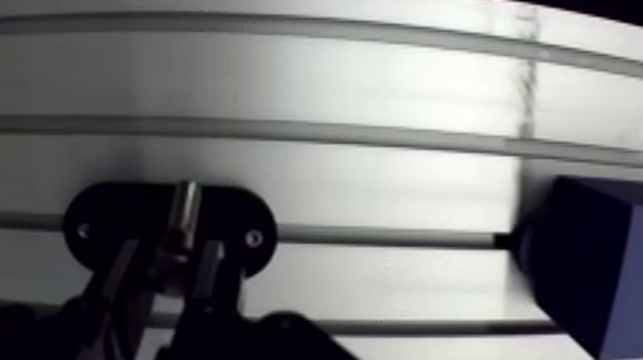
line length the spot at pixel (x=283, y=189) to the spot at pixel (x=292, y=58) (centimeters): 6.3
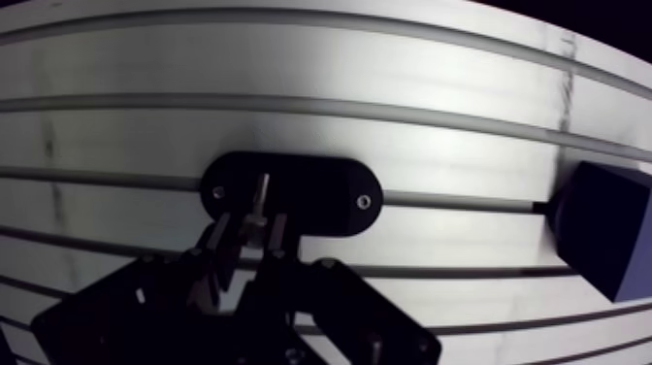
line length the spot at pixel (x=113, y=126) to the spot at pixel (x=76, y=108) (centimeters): 3.3
